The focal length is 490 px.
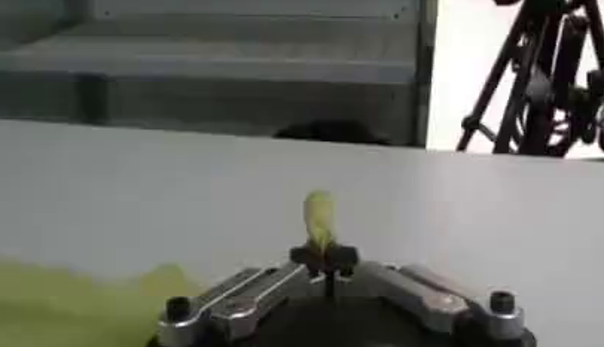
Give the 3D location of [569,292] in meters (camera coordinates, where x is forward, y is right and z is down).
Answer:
(0.269, 0.149, 0.066)

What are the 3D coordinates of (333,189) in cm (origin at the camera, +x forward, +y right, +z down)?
(36.5, 2.4, 1.2)

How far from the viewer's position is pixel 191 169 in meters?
0.40

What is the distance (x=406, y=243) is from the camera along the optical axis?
1.010 feet

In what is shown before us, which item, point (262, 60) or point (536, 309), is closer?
point (536, 309)

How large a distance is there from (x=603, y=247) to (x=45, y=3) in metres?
1.33

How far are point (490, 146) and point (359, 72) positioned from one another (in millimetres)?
561

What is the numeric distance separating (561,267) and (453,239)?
0.210 feet

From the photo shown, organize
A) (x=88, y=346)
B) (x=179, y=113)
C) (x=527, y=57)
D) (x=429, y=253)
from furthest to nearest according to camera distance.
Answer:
1. (x=179, y=113)
2. (x=527, y=57)
3. (x=429, y=253)
4. (x=88, y=346)

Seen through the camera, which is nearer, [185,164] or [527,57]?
[185,164]

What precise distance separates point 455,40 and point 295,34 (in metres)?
0.42

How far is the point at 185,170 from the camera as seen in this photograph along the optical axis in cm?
39.8

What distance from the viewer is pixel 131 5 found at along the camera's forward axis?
1.27 meters

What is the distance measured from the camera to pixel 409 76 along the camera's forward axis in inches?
33.53

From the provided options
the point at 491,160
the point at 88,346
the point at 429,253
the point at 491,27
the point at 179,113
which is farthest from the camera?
the point at 179,113

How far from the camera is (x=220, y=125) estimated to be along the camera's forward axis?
1.33m

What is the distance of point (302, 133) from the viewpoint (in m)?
1.10

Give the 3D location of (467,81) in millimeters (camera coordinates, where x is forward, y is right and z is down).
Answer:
(1239, 431, -239)

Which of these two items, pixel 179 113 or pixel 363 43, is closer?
pixel 363 43

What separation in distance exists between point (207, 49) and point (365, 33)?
34.6cm

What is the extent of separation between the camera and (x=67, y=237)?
323mm

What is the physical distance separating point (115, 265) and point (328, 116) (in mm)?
997

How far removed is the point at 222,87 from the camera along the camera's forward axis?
1.28 meters
